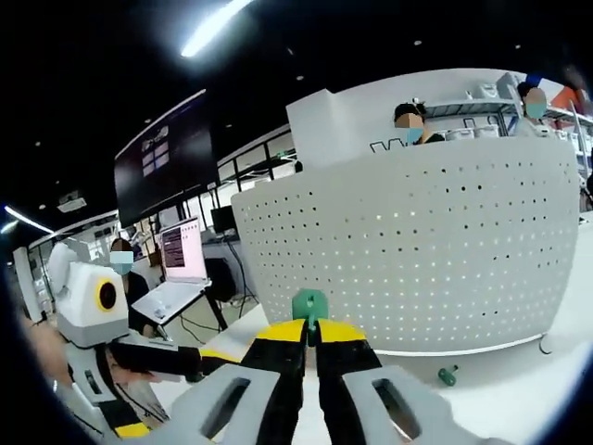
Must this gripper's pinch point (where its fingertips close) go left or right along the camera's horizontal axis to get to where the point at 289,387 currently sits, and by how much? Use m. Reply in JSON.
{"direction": "left", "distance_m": 0.018}

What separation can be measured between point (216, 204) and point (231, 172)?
110.3 centimetres

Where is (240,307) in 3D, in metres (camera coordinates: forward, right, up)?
(2.128, -0.825, -0.963)

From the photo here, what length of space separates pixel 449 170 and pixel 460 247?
4.26 inches

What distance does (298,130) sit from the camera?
2777 millimetres

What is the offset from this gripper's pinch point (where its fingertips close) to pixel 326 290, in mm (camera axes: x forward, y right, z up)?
(225, 22, -63)

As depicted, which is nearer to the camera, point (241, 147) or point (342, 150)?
point (342, 150)

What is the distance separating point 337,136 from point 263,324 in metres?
2.628

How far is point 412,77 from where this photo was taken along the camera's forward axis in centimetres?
186.8

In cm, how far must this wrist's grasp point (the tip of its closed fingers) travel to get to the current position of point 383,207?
18.4

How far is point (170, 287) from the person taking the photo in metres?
0.635

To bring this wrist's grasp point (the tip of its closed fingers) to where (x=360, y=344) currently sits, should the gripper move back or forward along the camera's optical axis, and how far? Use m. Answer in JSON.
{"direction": "back", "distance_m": 0.055}

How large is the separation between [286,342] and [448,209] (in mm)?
253

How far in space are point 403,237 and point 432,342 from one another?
0.218m

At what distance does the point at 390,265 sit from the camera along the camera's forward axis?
0.277m

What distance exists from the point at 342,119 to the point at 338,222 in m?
2.784

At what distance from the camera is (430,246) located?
0.779ft

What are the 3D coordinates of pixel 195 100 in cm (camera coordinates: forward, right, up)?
(46.9, -37.5, 42.3)

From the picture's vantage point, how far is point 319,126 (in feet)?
8.606

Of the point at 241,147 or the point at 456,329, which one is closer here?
the point at 456,329

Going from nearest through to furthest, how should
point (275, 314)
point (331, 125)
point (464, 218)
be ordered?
1. point (464, 218)
2. point (275, 314)
3. point (331, 125)

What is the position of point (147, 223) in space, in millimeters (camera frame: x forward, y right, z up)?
(3466, -3795, 88)

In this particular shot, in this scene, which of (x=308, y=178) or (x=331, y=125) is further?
(x=331, y=125)

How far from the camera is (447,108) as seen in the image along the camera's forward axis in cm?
156.6

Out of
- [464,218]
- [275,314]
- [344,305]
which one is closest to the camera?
[464,218]

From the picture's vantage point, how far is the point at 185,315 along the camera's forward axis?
6.357 ft

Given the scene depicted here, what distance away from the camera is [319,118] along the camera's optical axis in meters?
2.586
